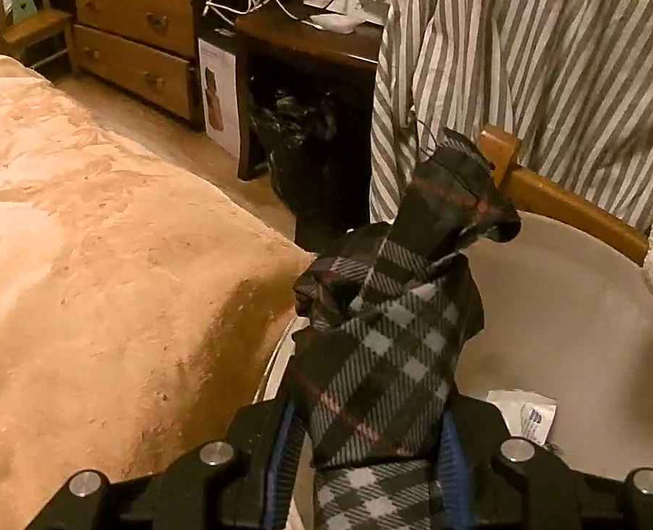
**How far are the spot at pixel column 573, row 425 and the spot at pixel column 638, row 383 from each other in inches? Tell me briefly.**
About 2.5 inches, straight-line.

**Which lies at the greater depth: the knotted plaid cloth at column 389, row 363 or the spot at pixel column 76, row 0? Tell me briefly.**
The farther one is the spot at pixel column 76, row 0.

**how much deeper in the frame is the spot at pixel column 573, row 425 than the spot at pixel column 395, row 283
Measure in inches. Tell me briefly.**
About 7.1 inches further away.

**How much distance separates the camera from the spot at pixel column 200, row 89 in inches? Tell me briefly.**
Looks like 45.1 inches.

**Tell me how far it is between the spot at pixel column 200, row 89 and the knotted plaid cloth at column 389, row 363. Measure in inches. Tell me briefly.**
It's about 48.5 inches.

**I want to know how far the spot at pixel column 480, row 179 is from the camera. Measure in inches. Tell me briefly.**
Somewhere near 3.7 inches.

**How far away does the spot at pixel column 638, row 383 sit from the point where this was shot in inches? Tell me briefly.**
I'd estimate 9.1 inches.

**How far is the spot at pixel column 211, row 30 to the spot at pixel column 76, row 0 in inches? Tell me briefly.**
Approximately 32.3 inches.

